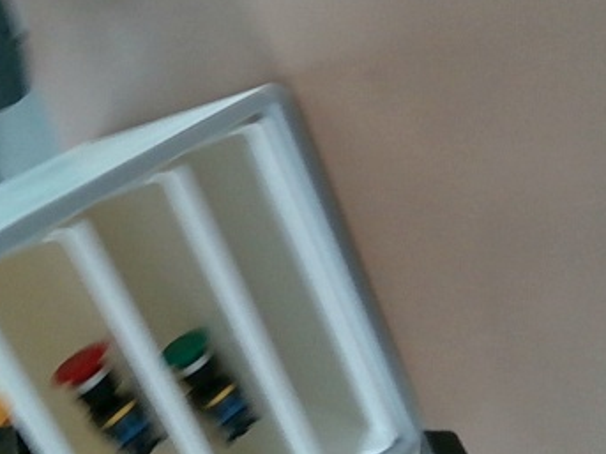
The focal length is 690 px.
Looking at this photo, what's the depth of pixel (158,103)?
56.1 centimeters.
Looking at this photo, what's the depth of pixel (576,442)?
39.1 centimeters.
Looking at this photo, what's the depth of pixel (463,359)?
43.0 centimeters.
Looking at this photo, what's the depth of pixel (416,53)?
34.0 centimeters.
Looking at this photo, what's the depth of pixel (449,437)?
14.8 centimeters.
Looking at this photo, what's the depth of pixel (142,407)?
43.7 centimeters.
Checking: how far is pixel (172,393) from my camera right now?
39.1 centimeters.
